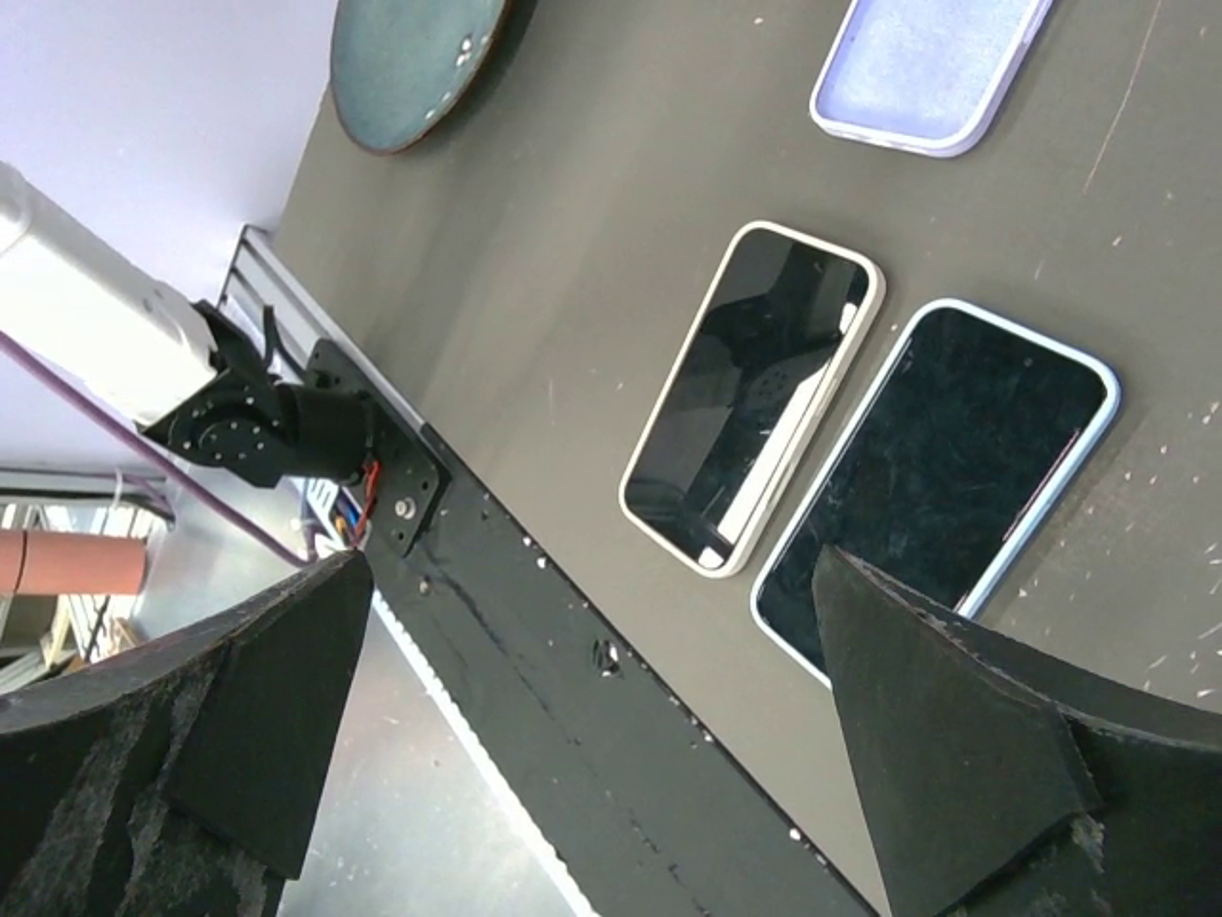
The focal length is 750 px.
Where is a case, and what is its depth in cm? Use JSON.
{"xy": [919, 71], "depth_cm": 29.7}
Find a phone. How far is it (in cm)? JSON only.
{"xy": [791, 300], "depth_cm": 31.8}
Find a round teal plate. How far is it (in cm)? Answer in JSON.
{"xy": [405, 56], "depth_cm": 52.7}
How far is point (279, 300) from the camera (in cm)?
64.8
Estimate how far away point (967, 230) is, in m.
0.284
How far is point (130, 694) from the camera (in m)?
0.079
